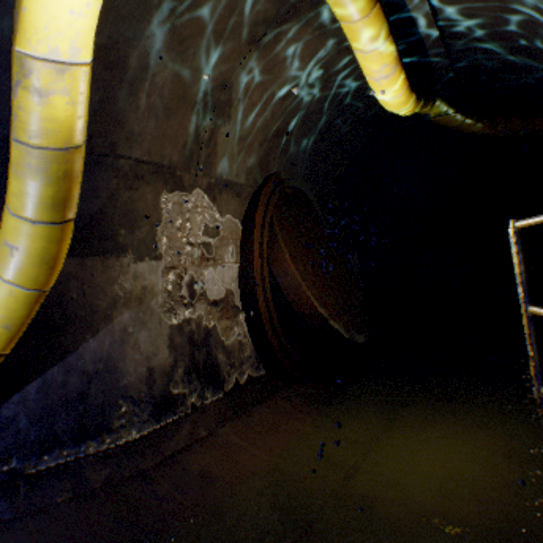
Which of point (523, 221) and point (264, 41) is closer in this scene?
point (523, 221)

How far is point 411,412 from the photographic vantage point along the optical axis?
23.9 feet

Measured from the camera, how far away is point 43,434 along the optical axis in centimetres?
403

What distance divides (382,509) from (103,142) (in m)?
3.96

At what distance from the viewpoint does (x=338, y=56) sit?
6.31 metres

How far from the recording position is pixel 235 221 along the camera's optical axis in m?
6.47

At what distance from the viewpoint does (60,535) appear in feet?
12.2

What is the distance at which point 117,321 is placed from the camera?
4508 millimetres

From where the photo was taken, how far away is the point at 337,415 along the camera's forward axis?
6746 mm

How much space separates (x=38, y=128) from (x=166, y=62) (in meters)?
2.16

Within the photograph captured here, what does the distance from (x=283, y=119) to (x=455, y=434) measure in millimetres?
4444

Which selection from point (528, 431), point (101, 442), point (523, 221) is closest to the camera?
point (523, 221)

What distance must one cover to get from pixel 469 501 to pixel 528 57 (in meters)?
5.17

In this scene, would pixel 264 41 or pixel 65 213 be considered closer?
pixel 65 213

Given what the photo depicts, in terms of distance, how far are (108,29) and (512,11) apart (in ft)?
13.7

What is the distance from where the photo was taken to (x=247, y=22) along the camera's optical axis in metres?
4.80

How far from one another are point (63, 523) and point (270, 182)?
185 inches

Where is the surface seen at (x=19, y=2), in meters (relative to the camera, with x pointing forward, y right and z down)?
(2.42, -1.32, -1.42)

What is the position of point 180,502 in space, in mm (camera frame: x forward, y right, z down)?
(4291, -751, 1820)

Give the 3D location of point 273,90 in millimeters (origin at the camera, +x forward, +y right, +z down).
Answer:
(6114, 15, -2294)

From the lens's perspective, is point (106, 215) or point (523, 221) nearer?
point (523, 221)

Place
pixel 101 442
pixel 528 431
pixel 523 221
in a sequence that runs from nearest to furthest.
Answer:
pixel 523 221 → pixel 101 442 → pixel 528 431

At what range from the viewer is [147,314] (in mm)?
4847
